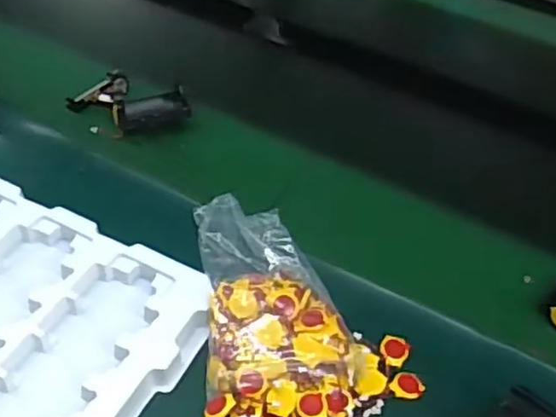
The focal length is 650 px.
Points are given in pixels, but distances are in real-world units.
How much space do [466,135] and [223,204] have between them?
0.960m

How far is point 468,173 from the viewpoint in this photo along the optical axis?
1.375 meters

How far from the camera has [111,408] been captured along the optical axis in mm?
404

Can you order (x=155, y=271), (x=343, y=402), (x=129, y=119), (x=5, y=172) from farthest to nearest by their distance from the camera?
(x=129, y=119) → (x=5, y=172) → (x=155, y=271) → (x=343, y=402)

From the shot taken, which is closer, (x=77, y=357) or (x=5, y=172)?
(x=77, y=357)

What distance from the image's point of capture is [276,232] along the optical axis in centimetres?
51.7

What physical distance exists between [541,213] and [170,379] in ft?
3.401

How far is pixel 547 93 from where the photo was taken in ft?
4.037

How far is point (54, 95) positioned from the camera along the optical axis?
65.8 cm

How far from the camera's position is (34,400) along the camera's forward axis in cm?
42.8

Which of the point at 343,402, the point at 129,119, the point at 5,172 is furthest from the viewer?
the point at 129,119

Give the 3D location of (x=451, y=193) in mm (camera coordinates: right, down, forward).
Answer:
(359, -29, 1401)

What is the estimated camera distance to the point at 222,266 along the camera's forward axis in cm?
48.5

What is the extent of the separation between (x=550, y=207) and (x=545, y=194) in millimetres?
31

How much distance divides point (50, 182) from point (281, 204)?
0.201 metres

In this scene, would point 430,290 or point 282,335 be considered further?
point 430,290

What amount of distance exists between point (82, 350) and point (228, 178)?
19.8cm

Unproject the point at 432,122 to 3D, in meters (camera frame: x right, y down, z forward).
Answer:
(0.317, -0.174, 1.401)

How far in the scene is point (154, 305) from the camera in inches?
18.39

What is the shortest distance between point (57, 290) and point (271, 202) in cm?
20.3

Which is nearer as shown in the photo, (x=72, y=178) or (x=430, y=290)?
(x=72, y=178)

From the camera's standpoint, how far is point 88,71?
2.322 ft

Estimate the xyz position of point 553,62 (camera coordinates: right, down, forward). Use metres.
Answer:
(0.478, -0.251, 1.211)
